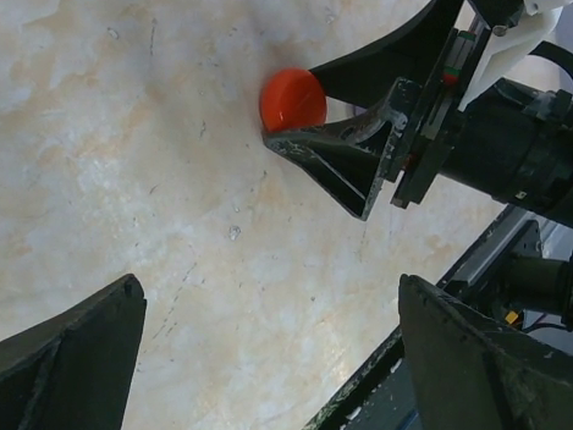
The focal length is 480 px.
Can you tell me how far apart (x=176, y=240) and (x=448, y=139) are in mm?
152

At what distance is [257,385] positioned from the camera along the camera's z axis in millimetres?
316

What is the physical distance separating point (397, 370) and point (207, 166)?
27.2cm

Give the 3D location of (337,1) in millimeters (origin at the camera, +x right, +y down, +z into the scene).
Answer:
(37, -154, 349)

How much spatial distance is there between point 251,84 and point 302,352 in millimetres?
190

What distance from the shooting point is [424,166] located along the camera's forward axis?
0.782 feet

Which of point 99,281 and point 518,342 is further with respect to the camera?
point 99,281

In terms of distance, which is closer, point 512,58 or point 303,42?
point 512,58

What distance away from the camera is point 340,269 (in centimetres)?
36.9

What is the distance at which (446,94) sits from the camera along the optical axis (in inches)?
8.33

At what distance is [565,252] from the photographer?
0.710 metres

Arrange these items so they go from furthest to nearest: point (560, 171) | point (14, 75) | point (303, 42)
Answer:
point (303, 42) > point (560, 171) > point (14, 75)

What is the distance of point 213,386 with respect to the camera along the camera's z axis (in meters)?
0.292

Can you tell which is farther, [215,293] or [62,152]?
[215,293]

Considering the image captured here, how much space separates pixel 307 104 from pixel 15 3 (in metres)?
0.168

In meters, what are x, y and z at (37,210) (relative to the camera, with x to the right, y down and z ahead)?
(-0.115, -0.002, 0.215)

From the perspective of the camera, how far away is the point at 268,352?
322mm

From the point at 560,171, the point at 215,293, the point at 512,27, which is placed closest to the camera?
the point at 512,27

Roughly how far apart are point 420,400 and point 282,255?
0.671 feet

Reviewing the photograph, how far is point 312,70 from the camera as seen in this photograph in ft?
1.030

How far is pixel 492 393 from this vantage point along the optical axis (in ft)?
0.278

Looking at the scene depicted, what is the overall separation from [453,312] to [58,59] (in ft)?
0.666

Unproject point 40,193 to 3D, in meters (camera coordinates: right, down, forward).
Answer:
(-0.114, -0.010, 0.216)
